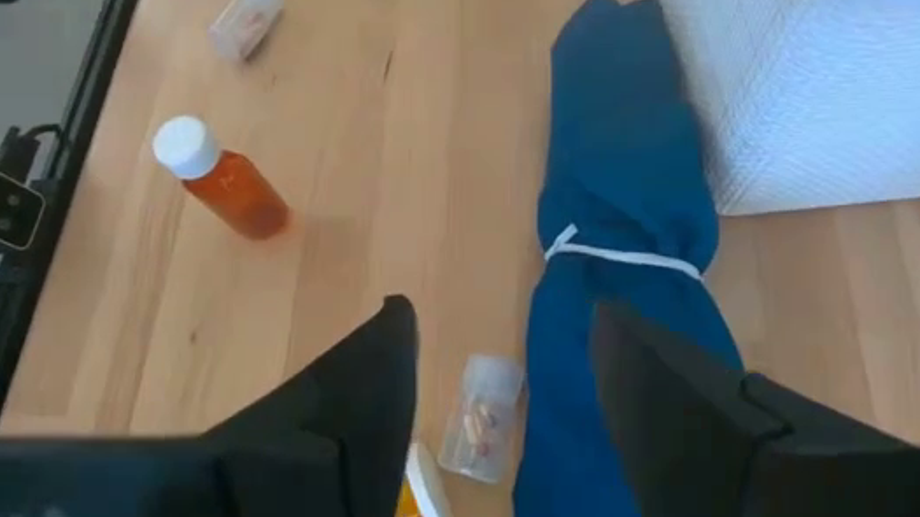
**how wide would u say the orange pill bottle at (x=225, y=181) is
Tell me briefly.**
I'd say 3.5 centimetres.

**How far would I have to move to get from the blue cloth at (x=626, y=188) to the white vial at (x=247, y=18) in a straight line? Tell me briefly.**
About 32.3 centimetres, straight-line.

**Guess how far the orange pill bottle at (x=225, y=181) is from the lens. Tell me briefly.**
31.0 centimetres, roughly.

